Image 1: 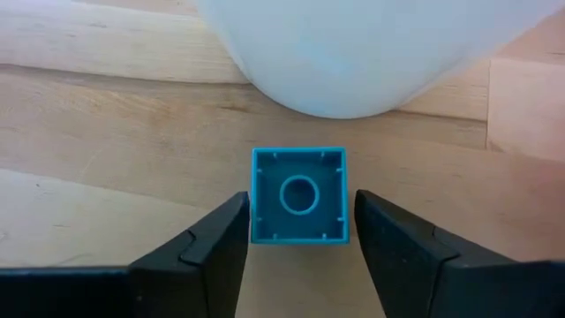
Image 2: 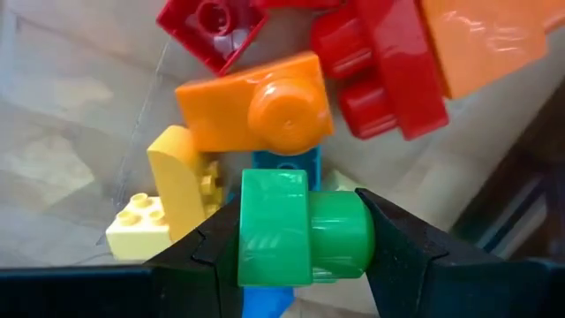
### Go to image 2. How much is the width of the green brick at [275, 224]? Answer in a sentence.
The green brick at [275, 224] has a width of 3.9 cm.

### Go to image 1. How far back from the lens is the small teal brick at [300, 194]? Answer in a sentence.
The camera is separated from the small teal brick at [300, 194] by 9.7 cm.

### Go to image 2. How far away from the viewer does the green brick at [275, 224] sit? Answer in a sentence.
The distance from the camera to the green brick at [275, 224] is 7.9 cm.

